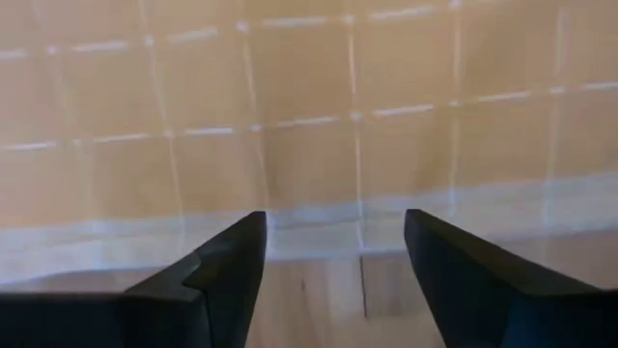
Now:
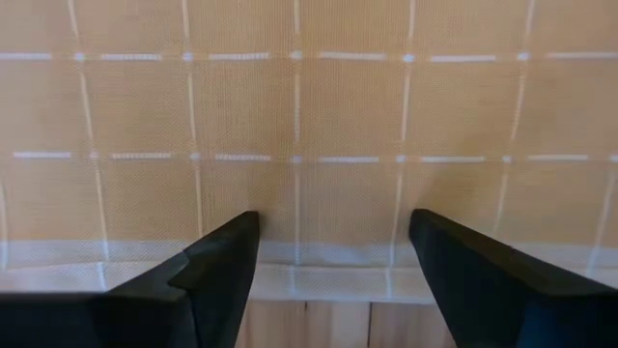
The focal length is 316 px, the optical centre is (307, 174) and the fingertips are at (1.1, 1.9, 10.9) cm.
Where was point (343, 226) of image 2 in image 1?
[312, 187]
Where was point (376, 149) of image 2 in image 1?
[330, 109]
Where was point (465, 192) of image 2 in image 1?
[421, 141]
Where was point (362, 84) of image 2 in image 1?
[310, 52]
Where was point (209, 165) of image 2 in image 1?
[181, 141]
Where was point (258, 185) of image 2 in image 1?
[227, 154]
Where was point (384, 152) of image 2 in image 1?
[339, 111]
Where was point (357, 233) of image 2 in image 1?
[327, 191]
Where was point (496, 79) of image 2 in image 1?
[434, 32]
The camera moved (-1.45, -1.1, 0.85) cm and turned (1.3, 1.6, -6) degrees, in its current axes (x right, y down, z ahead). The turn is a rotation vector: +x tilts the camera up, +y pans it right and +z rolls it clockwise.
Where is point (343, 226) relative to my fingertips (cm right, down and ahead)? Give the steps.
In image 1: (312, 187)
Lens distortion: small
Corrected for the turn = (312, 187) rotated by (-1.3, -1.6, 6) degrees = (301, 194)
Parallax in x = 301 - 343 = -42 px
Pixels from centre = 301 - 307 = -6 px
Depth = (focal length * move right - pixels from centre * move ahead) / parallax = (316 * (-1.45) - (-6) * 0.85) / (-42) = (-458.2 - (-5.1)) / (-42) = -453.1 / (-42) = 10.8 cm
Right of the camera = (x - centre x) * depth / focal length = (343 - 307) * 10.8 / 316 = 1.2 cm
Down from the camera = (y - centre y) * depth / focal length = (226 - 174) * 10.8 / 316 = 1.8 cm
From the fingertips = (right, down, depth) - fingertips = (1.2, 1.8, 10.8) - (1.1, 1.9, 10.9) = (0.1, -0.1, -0.1) cm
Between the fingers? yes
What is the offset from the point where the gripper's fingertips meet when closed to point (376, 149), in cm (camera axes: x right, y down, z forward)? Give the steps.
In image 1: (330, 109)
Lens distortion: small
Corrected for the turn = (330, 109) rotated by (-1.3, -1.6, 6) degrees = (327, 119)
Parallax in x = 327 - 376 = -49 px
Pixels from centre = 327 - 307 = 20 px
Depth = (focal length * move right - pixels from centre * move ahead) / parallax = (316 * (-1.45) - 20 * 0.85) / (-49) = (-458.2 - 17) / (-49) = -475.2 / (-49) = 9.7 cm
Right of the camera = (x - centre x) * depth / focal length = (376 - 307) * 9.7 / 316 = 2.1 cm
Down from the camera = (y - centre y) * depth / focal length = (149 - 174) * 9.7 / 316 = -0.8 cm
From the fingertips = (right, down, depth) - fingertips = (2.1, -0.8, 9.7) - (1.1, 1.9, 10.9) = (1.0, -2.7, -1.2) cm
Between the fingers? no
